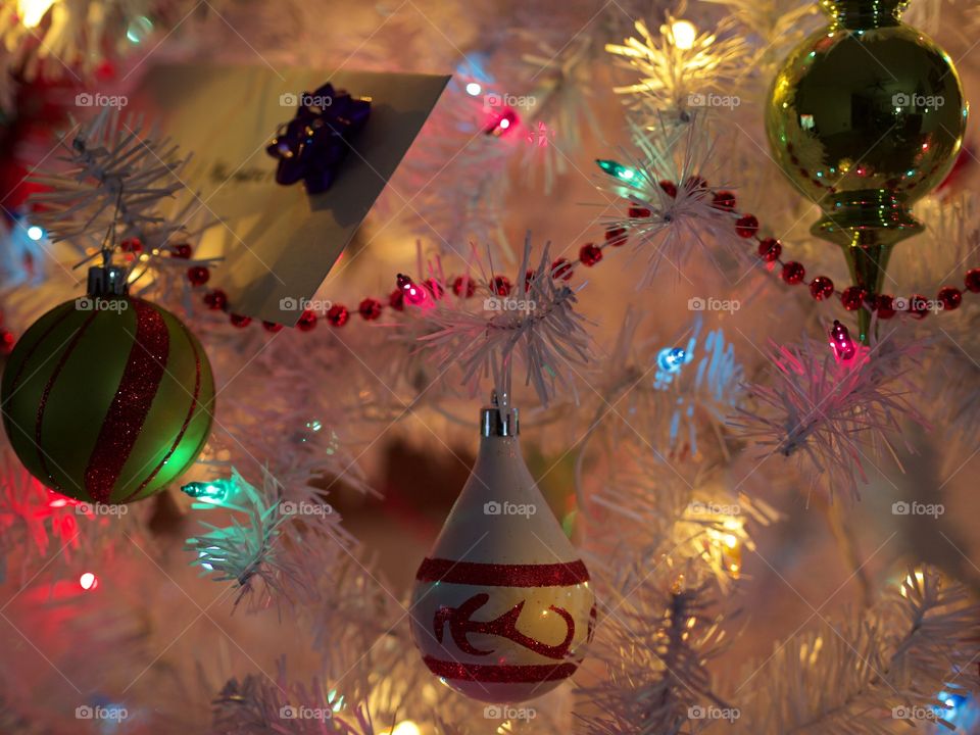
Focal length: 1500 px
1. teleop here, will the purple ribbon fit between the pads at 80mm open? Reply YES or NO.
YES
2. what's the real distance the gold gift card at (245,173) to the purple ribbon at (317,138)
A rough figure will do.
~38mm
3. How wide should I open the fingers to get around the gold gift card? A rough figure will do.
85mm wide.
